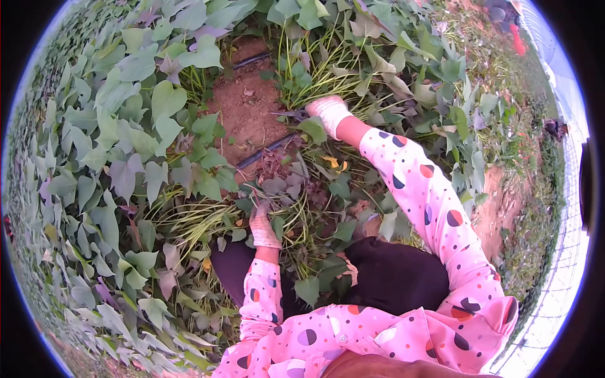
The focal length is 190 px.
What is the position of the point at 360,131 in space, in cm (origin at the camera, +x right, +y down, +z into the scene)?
(12.3, -11.1, 36.4)

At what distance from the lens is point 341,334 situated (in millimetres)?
204

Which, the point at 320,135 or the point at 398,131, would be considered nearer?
the point at 320,135

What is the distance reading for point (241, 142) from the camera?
21.37 inches

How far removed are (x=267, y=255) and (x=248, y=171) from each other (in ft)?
0.810

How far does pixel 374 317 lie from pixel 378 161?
266 mm

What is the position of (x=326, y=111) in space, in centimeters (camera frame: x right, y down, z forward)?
(6.0, -16.4, 39.3)

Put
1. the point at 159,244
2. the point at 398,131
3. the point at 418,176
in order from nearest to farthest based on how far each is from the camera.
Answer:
the point at 418,176, the point at 159,244, the point at 398,131

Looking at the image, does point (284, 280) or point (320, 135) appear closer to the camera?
point (320, 135)

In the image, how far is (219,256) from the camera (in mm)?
455

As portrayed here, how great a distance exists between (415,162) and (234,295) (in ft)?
1.690

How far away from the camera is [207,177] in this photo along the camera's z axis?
1.125ft

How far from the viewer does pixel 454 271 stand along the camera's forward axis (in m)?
0.160

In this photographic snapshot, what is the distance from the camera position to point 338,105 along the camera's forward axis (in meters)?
0.391

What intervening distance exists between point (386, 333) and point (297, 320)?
0.181 metres

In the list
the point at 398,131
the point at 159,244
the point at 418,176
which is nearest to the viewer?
the point at 418,176

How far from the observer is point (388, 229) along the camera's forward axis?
44.7cm

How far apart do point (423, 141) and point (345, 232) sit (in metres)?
0.356

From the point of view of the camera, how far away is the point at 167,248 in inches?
14.04

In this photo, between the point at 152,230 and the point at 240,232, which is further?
the point at 240,232

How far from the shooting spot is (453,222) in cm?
20.6

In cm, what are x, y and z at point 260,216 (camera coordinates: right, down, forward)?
(-8.7, 6.7, 43.8)

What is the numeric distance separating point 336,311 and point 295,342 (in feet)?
0.278
